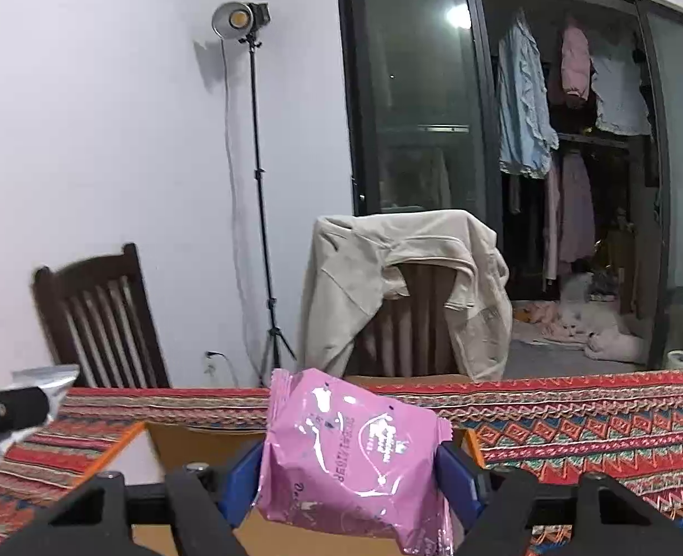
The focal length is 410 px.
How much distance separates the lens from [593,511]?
0.196ft

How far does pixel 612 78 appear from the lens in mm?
2158

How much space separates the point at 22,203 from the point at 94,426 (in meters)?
0.550

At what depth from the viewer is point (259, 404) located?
1.808 ft

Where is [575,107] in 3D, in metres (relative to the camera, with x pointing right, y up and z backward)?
(1.536, 1.227, -2.301)

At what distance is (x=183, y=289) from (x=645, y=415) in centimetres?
136.9

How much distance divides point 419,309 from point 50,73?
1.180 metres

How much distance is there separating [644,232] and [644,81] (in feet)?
4.502

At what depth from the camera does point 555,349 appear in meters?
2.591

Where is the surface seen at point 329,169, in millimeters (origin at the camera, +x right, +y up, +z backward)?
(-53, 489, -1804)

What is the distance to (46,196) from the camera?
0.771 meters

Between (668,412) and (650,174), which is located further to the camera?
(650,174)

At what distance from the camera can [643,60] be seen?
6.670ft

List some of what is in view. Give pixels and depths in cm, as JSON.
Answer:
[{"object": "counter", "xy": [628, 439], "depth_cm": 36.9}, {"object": "open cardboard box", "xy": [173, 439], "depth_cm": 37.2}, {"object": "light stand", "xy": [259, 173], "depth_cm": 169.4}, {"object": "pink snack packet", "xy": [357, 472], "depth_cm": 10.8}, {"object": "beige jacket", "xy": [345, 276], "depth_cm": 109.2}]

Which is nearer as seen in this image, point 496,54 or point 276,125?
point 276,125

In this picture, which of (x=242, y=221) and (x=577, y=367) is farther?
(x=577, y=367)

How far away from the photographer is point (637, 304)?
2.994m

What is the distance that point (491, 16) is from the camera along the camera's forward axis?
2.040 meters
